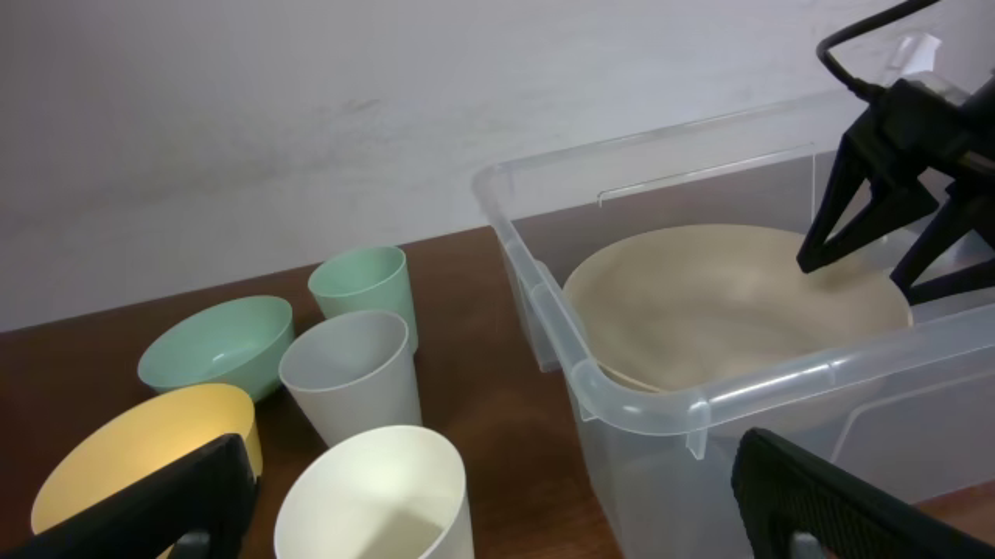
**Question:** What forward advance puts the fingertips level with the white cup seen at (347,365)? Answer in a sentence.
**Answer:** In the pointing direction, the distance still to close between the jaws and the white cup seen at (347,365) is 8.0 inches.

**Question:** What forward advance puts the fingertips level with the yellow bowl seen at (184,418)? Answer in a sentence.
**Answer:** In the pointing direction, the distance still to close between the jaws and the yellow bowl seen at (184,418) is 7.6 inches.

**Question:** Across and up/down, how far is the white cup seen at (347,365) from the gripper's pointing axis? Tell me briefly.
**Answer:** You'd move 3.9 inches to the left and 4.9 inches down.

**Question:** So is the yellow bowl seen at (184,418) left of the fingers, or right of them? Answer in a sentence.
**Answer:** The yellow bowl seen at (184,418) is positioned to the gripper's left.

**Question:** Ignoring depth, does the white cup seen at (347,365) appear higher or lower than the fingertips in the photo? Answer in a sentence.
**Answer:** In the photo, the white cup seen at (347,365) appears higher than the fingertips.

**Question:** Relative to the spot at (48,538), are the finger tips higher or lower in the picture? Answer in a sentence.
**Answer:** The finger tips are higher in the picture.

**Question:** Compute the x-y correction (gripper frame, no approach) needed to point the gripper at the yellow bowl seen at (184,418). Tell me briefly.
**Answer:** Move 8.4 inches to the left and 6.4 inches down.

